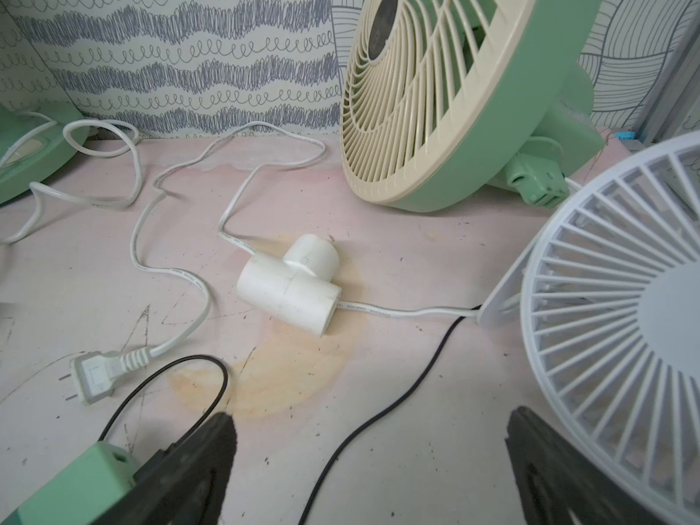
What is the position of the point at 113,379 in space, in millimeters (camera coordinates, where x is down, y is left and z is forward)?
(64, 137, 182)

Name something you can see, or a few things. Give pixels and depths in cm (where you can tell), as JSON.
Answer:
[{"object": "green adapter", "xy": [84, 481], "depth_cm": 14.3}, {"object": "white fan", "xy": [660, 318], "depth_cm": 10.0}, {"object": "black cable", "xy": [397, 403]}]

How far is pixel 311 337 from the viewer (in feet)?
0.668

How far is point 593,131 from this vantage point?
211 millimetres

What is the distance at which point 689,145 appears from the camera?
0.325ft

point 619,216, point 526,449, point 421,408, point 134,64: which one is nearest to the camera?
point 526,449

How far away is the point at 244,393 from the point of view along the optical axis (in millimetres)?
185

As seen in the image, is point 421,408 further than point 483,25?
Yes

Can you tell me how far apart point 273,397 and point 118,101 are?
0.479 meters

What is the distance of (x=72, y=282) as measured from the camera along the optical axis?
264 millimetres

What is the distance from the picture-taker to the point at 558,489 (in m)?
0.069

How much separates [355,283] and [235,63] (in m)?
0.325

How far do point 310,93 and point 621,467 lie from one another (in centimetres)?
42.4

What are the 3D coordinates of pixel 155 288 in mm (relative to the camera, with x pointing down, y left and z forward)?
(19, 156, 248)

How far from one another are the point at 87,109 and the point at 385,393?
0.566 m

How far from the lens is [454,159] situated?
164mm

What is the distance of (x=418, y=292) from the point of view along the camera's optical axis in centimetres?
21.6

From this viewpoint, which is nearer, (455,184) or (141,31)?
(455,184)
